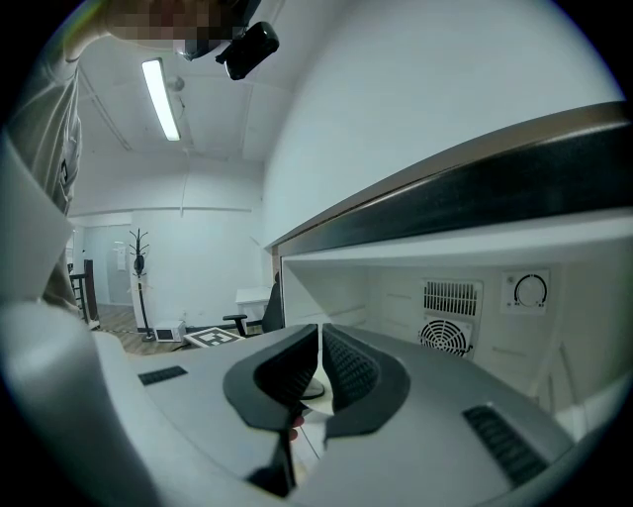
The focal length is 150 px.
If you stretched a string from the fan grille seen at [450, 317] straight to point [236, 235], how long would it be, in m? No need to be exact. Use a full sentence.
The vector from the fan grille seen at [450, 317] to point [236, 235] has a length of 2.8 m.
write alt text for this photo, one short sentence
Fisheye view of a gripper with black jaws beside an open white compartment with vents, in a white-walled room.
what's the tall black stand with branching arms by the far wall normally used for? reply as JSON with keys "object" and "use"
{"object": "coat stand", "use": "hanging coats, hats and bags"}
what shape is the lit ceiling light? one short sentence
It's a long, narrow rectangle.
